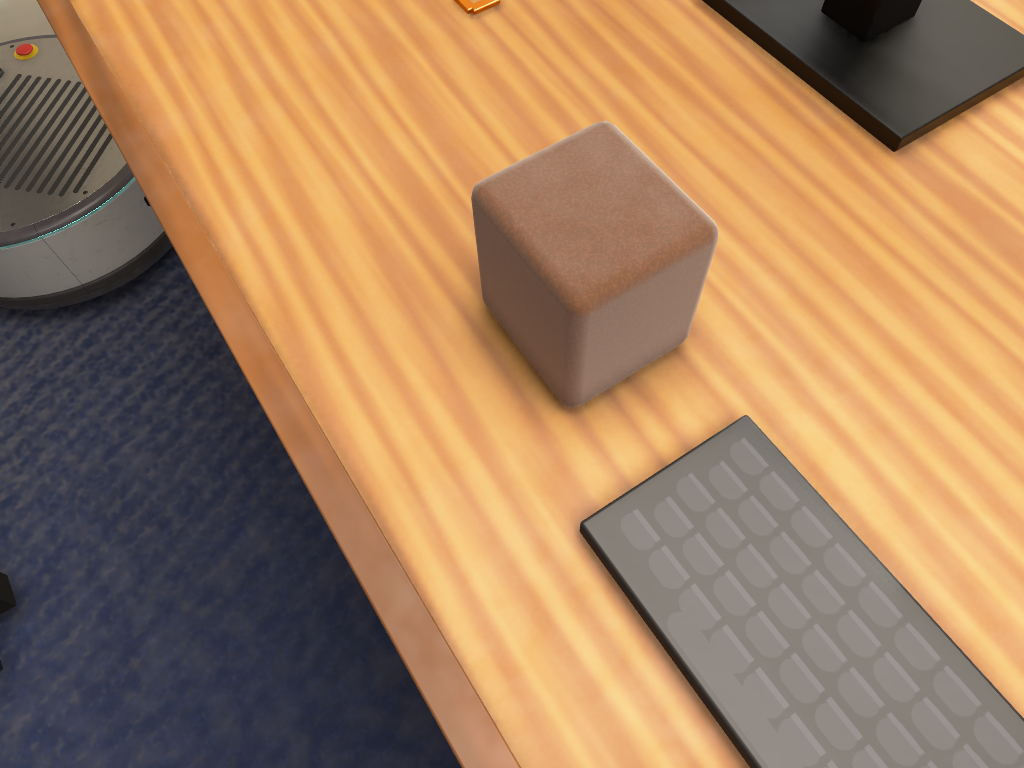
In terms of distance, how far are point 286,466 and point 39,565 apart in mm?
436

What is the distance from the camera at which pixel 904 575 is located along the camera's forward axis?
51.7 cm

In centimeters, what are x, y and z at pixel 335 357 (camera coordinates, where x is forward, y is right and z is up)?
(61.5, -14.1, 2.1)

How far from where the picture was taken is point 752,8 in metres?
0.78

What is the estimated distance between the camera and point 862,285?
63.2cm

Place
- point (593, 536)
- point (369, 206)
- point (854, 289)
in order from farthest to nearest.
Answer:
point (369, 206) > point (854, 289) > point (593, 536)

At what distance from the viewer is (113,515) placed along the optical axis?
4.424ft

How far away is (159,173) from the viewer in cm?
70.5

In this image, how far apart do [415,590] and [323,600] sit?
0.82m

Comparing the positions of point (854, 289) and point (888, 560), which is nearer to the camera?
point (888, 560)

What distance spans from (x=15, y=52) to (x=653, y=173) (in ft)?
5.37

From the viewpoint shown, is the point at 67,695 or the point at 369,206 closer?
the point at 369,206

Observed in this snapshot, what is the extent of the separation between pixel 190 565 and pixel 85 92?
0.95 m

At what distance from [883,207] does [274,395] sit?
537 mm

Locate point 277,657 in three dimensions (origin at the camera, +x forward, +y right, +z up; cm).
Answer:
(122.3, -37.3, -43.5)

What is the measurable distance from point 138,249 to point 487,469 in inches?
48.48

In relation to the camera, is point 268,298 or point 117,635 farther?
point 117,635

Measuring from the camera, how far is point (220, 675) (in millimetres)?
1213

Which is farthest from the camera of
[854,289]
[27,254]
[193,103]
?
[27,254]

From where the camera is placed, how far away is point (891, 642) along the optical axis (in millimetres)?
479

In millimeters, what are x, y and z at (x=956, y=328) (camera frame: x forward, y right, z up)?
(609, 352, 44)

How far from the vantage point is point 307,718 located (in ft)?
3.86

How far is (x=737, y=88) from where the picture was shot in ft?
2.46
